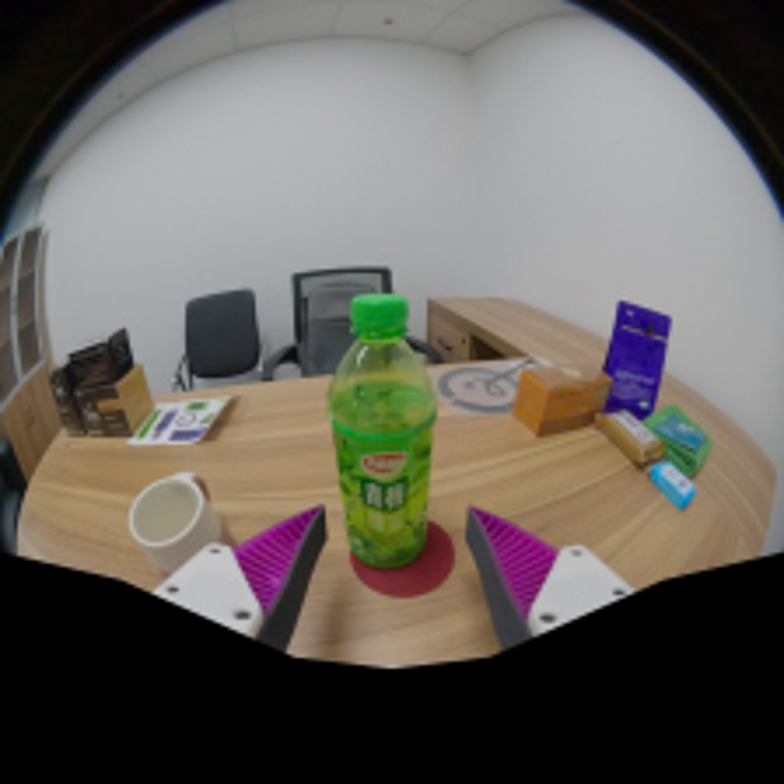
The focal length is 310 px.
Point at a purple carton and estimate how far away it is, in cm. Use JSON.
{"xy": [638, 355], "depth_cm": 37.9}
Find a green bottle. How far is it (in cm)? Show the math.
Location: (383, 439)
Endpoints: (334, 432), (432, 432)
Apparent span = 432 - 334 = 98 px
True span ≈ 5.4 cm
Distance = focal length · true span / apparent span = 310 · 5.4 / 98 = 17.1 cm
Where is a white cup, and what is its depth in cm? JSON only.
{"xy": [173, 519], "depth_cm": 19.2}
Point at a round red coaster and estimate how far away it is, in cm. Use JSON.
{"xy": [411, 582], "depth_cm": 20.4}
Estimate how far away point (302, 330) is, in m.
1.12
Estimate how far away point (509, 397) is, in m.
0.48
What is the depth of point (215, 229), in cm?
123.2
